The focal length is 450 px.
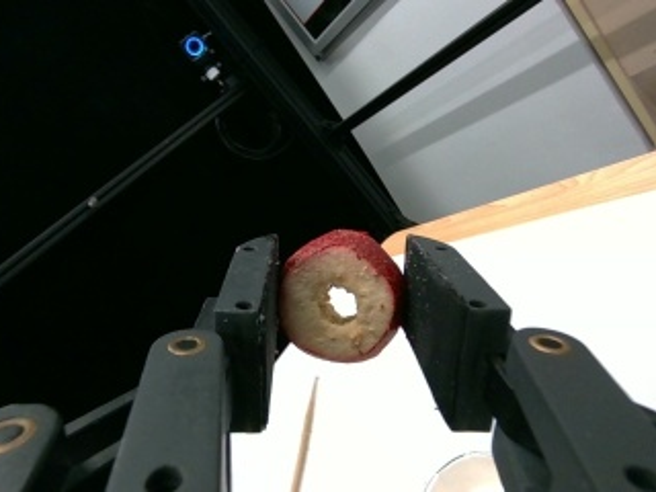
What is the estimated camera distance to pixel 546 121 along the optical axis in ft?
4.982

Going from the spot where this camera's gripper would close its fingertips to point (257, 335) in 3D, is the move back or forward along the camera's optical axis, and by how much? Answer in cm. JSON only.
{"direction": "back", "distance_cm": 3.8}

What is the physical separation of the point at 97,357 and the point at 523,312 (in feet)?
4.033

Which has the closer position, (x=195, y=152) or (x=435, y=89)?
(x=195, y=152)

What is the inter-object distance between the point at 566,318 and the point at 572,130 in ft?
4.627

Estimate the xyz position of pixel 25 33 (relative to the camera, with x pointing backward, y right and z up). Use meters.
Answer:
(-1.223, -0.868, 0.610)

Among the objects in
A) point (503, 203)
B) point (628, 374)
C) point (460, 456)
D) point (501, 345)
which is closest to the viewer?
point (501, 345)

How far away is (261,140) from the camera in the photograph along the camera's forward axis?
1.695m

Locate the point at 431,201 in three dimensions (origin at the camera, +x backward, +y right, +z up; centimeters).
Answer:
(-197.1, 45.0, 19.2)

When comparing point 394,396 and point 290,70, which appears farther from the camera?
point 290,70

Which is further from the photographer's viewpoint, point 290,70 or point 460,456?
point 290,70

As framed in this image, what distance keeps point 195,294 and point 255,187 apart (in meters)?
0.456

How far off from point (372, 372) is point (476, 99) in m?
1.439

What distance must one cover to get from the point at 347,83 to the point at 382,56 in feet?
0.648

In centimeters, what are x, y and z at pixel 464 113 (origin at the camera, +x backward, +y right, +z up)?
(-166.2, 49.9, 48.6)

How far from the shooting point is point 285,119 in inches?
63.68

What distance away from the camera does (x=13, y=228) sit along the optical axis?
1151 millimetres

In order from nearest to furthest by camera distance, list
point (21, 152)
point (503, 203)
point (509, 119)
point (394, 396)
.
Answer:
point (394, 396) < point (503, 203) < point (21, 152) < point (509, 119)

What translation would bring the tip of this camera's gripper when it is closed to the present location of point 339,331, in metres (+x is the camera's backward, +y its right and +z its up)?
(0.014, 0.000, -0.010)

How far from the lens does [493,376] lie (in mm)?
74

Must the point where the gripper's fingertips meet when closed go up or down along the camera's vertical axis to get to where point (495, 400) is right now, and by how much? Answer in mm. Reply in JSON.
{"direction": "down", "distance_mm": 17}

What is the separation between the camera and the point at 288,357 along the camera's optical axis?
0.564m

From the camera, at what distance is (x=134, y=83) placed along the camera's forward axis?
1405mm

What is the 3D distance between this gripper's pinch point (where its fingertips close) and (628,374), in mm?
213

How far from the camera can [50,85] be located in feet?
4.091

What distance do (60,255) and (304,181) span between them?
0.904 metres

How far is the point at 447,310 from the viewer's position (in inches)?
3.20
